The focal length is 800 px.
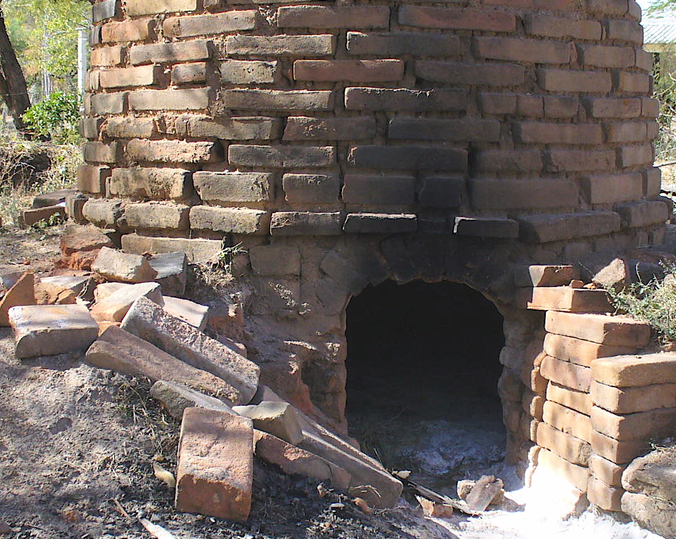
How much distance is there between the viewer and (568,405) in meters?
4.22

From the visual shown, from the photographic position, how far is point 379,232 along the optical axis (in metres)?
4.40

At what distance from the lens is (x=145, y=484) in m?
2.80

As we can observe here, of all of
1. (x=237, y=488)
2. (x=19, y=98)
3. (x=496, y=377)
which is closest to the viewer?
(x=237, y=488)

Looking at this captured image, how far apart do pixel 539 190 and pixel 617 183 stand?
2.19 feet

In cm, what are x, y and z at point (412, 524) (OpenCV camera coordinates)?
(31, 106, 330)

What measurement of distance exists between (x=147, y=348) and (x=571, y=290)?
2.19 metres

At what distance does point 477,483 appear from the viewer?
4452 millimetres

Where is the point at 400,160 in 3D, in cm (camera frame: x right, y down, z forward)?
(34, -59, 436)

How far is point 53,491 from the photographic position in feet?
8.82

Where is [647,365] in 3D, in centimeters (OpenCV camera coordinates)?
(145, 45, 367)

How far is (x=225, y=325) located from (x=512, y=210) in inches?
67.4

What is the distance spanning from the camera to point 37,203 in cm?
625

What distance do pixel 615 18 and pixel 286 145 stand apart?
2.17 metres

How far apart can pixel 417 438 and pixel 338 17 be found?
2776 millimetres

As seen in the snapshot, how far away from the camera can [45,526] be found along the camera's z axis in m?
2.52

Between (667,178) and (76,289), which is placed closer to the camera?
(76,289)

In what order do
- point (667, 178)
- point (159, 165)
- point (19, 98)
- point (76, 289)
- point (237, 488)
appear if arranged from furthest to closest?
point (19, 98) → point (667, 178) → point (159, 165) → point (76, 289) → point (237, 488)

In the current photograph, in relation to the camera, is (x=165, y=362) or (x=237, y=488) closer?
(x=237, y=488)

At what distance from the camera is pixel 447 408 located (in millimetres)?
5882

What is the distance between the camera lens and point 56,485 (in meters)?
2.71

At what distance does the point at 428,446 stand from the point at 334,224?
5.87 feet

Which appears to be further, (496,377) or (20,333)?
(496,377)
